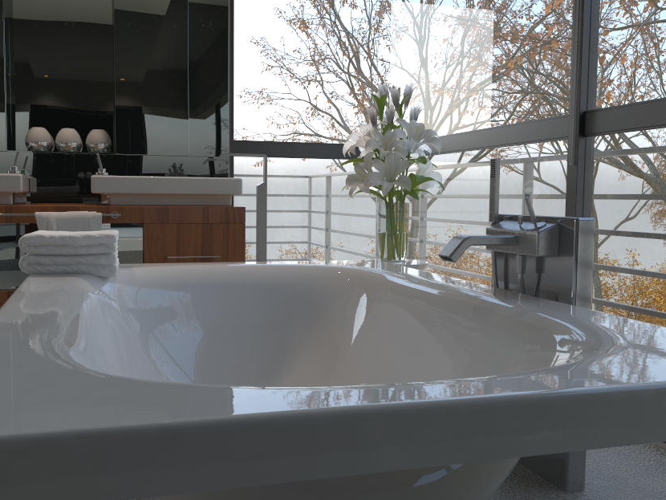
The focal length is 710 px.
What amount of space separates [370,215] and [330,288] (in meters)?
7.19

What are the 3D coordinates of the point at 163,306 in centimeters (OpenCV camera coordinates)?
(-59, 20, 246)

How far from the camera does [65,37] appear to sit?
3.92 meters

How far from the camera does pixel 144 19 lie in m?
3.82

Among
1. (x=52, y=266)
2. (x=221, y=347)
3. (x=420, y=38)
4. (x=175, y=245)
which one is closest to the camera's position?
(x=52, y=266)

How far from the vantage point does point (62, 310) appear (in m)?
1.59

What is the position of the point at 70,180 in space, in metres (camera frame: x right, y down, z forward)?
(-1.41, -0.37, 3.78)

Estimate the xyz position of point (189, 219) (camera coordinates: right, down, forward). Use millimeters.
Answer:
(-716, -152, 3534)

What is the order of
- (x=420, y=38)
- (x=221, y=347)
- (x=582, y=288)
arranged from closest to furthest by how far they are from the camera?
(x=582, y=288) < (x=221, y=347) < (x=420, y=38)

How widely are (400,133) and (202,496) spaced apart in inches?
83.1

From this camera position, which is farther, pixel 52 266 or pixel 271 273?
pixel 271 273

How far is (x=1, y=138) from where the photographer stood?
11.9 feet

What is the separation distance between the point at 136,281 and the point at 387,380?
0.94 meters

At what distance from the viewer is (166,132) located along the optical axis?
3901 mm

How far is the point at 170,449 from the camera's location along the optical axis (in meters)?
0.80

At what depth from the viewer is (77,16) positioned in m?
3.93

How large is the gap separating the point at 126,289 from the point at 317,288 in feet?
2.23

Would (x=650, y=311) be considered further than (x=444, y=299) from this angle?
Yes

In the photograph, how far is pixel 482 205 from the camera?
5.15 metres

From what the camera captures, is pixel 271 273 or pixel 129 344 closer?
pixel 129 344

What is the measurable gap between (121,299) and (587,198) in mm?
4230

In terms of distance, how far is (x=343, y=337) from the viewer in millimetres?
2481

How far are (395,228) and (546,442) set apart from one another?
2168 mm
